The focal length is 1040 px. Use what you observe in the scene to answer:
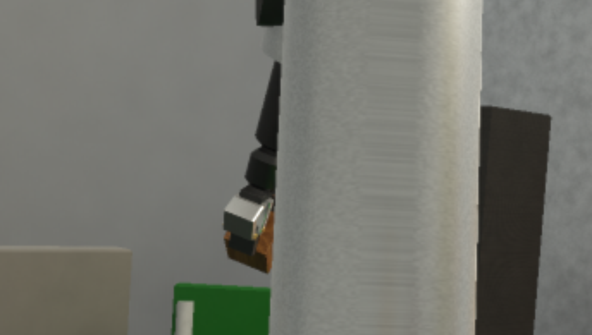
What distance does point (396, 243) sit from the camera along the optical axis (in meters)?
0.33

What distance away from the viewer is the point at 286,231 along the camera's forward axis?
34.6 centimetres

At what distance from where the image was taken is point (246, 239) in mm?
838

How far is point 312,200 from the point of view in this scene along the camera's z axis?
338 mm

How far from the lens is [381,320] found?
12.70 inches
